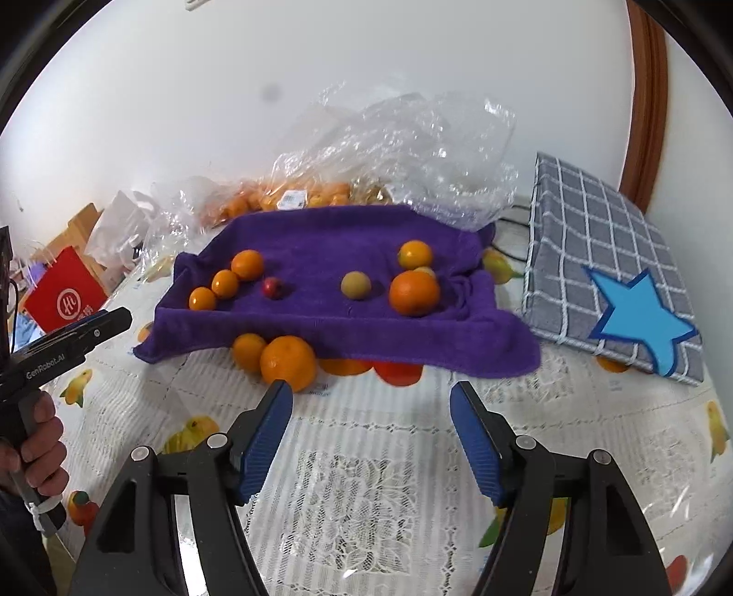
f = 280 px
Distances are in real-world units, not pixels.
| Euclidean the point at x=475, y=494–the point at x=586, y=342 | 15.3 centimetres |
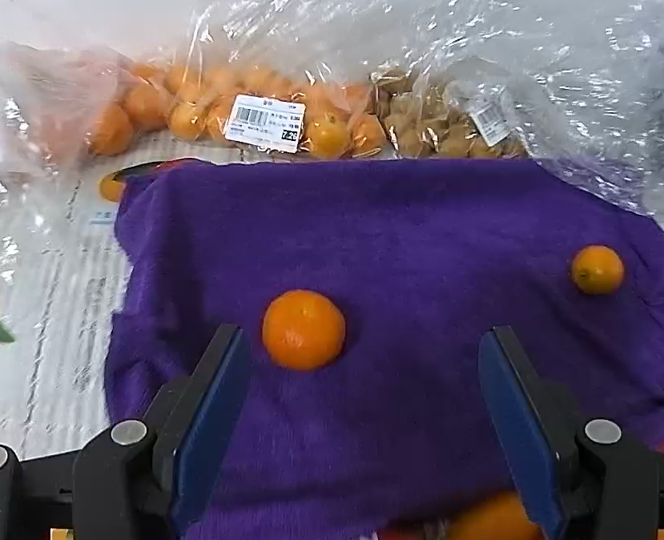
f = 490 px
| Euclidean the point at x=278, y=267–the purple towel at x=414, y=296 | 8.1 centimetres |
